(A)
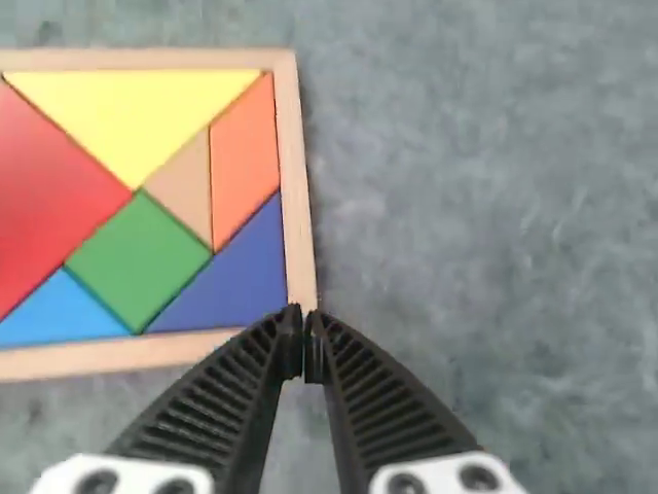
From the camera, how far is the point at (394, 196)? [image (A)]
Roughly 0.189 metres.
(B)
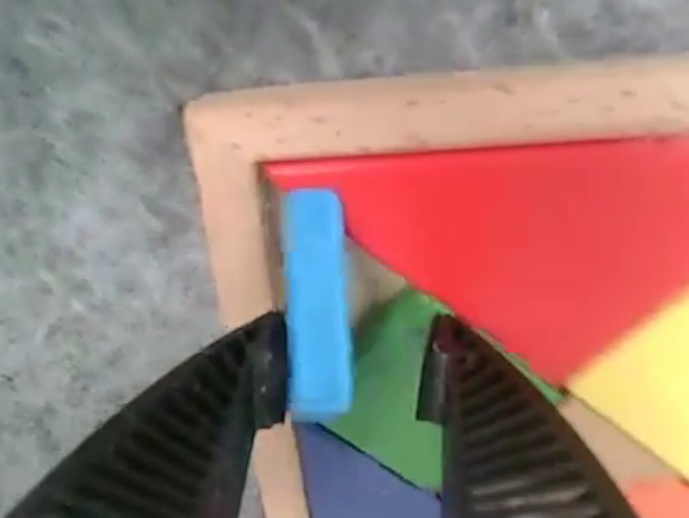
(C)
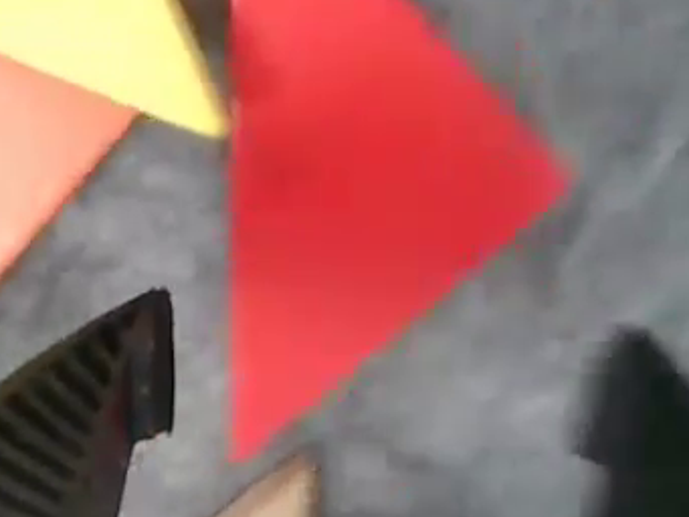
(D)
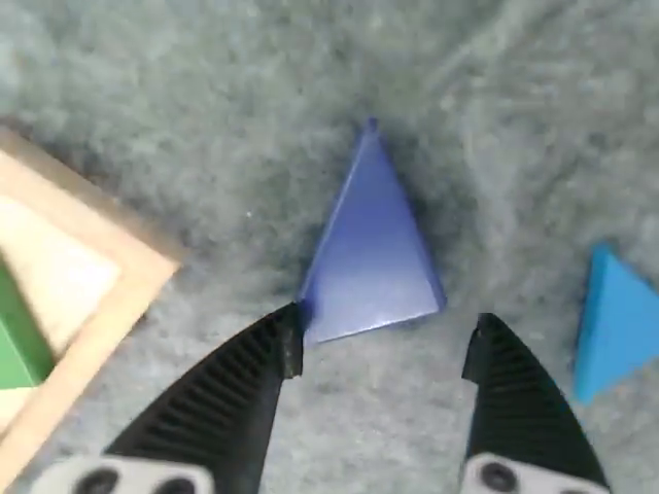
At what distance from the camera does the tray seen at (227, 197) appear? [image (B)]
Roughly 0.124 metres.
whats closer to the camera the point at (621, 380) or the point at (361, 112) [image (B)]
That's the point at (361, 112).
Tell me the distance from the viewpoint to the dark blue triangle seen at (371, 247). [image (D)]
That's 0.114 metres.
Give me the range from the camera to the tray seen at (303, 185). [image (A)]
Its depth is about 0.177 metres.
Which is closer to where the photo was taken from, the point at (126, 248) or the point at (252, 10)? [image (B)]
the point at (252, 10)
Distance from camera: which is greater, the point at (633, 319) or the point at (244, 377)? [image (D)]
The point at (633, 319) is the more distant one.
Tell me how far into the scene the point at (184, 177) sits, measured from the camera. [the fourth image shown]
Maybe 0.114 metres.
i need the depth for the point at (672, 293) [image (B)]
0.134 metres or so.
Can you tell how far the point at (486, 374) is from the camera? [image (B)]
0.111 metres or so.
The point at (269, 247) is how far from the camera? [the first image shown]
It's 0.169 metres away.
